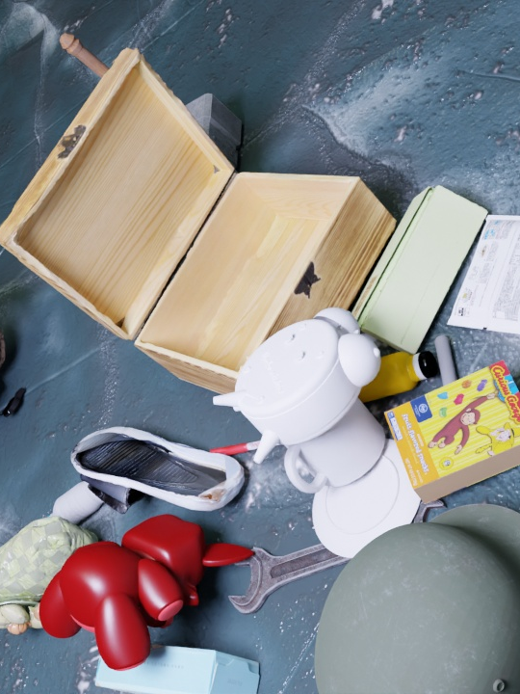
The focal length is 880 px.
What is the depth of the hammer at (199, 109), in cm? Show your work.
Edge pixels: (61, 33), (240, 152)
Physical size parallel to the image plane ≈ 30.0 cm
Size in pixels = √((240 − 61)² + (152 − 33)²) = 215 px
Distance from the camera = focal length × physical size ÷ size in pixels = 880 × 30.0 ÷ 215 = 122.8 cm
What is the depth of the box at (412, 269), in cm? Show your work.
Edge pixels: (455, 193), (380, 340)
Physical size parallel to the image plane ≈ 18.8 cm
Size in pixels = √((455 − 380)² + (340 − 193)²) = 165 px
Distance from the camera = focal length × physical size ÷ size in pixels = 880 × 18.8 ÷ 165 = 100.3 cm
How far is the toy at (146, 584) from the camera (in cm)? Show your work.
Edge pixels: (42, 627), (252, 551)
Physical size parallel to the image plane ≈ 24.3 cm
Size in pixels = √((252 − 42)² + (627 − 551)²) = 223 px
Distance from the camera = focal length × physical size ÷ size in pixels = 880 × 24.3 ÷ 223 = 95.9 cm
